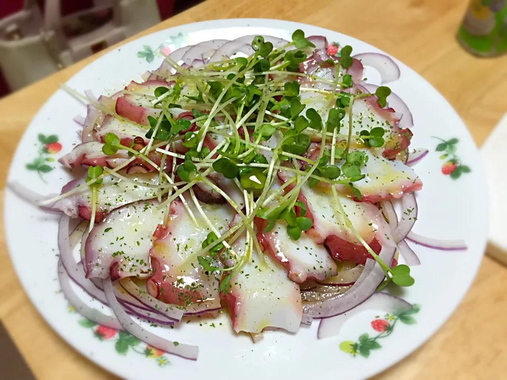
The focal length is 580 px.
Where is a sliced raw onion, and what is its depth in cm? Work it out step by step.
Position in the image: (354, 291)
Edges: (313, 317), (395, 249)
Size in the image = sqrt((395 - 313)**2 + (317 - 249)**2) = 107 px
Actual size ~ 5.0 cm
Depth = focal length * actual size / size in the image = 580 * 5.0 / 107 = 27.1 cm
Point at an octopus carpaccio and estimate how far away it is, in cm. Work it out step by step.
Position in the image: (240, 178)
Edges: (55, 207), (406, 152)
Size in the image = sqrt((406 - 55)**2 + (207 - 152)**2) = 355 px
Actual size ~ 17.6 cm
Depth = focal length * actual size / size in the image = 580 * 17.6 / 355 = 28.8 cm
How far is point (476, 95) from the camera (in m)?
0.40
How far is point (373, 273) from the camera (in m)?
0.27
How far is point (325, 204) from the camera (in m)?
0.28
